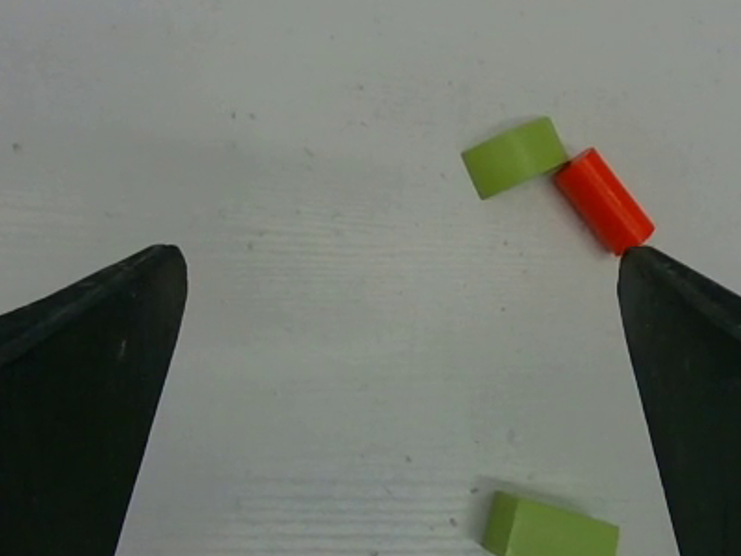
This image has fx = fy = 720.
is the robot hand on the right or left of the green half-round block near (510, 158) in this shot?
A. left B. right
A. left
To get to the green rectangular block near (549, 538), does the green half-round block near (510, 158) need to travel up or down in the frame?
A. down B. up
A. down
In image coordinates, must the green rectangular block near (549, 538) move up or down to reach the orange cylinder?
A. down B. up
B. up
Would the orange cylinder need to move right to be level horizontally with the gripper, the gripper staying put?
A. Yes B. No
B. No
Looking at this shot, is the green rectangular block near (549, 538) on the left side of the fingertips?
A. Yes B. No
B. No
Does a 3 inches forward stroke of the gripper carry the fingertips past the green half-round block near (510, 158)?
A. No B. Yes
A. No
